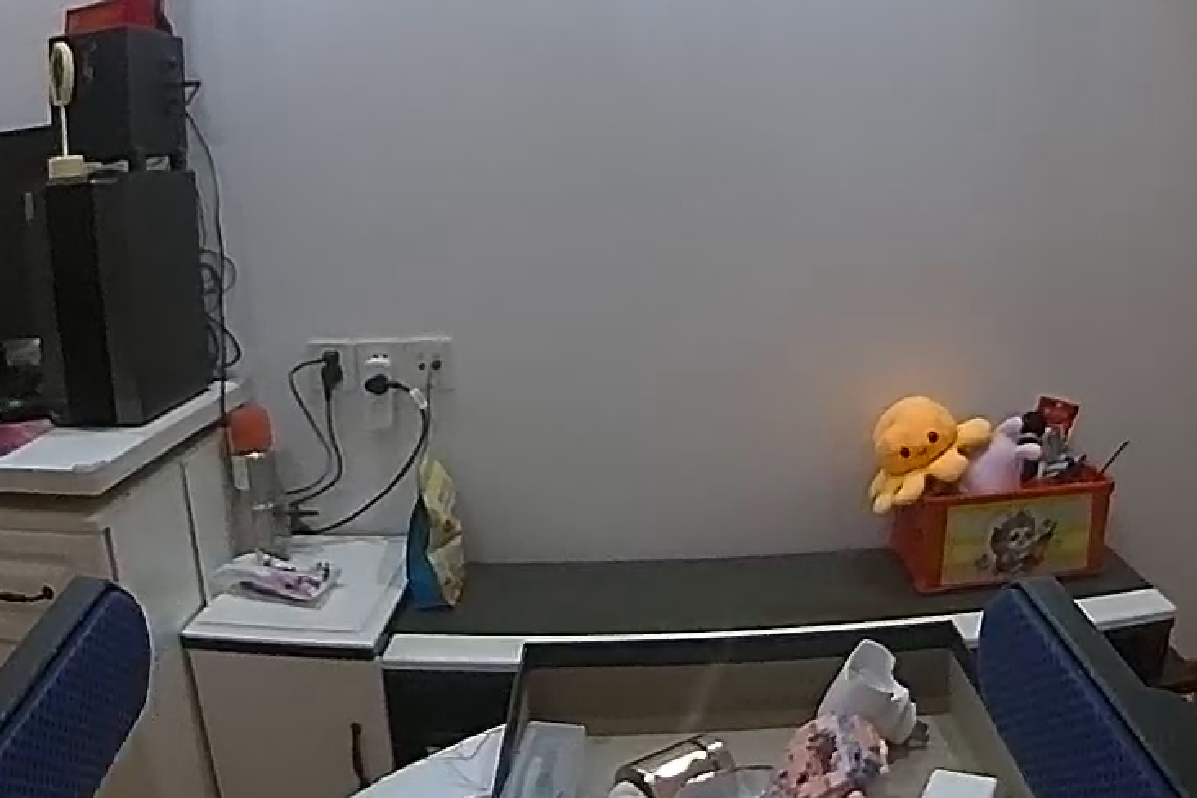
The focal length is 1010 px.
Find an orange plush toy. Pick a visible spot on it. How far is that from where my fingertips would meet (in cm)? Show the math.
Where the fingertips would meet: at (552, 557), depth ≈ 13.1 cm
Orange plush toy: at (926, 447), depth ≈ 140.4 cm
Forward = object depth - fingertip depth = 140.4 - 13.1 = 127.3 cm
Right of the fingertips ≈ 54.9 cm
Down from the fingertips ≈ 19.0 cm
Straight-line distance = √(forward² + right² + down²) = √(127.3² + 54.9² + 19.0²) = 139.9 cm
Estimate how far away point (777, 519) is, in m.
1.594
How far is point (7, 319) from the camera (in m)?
1.495
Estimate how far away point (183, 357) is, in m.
1.481
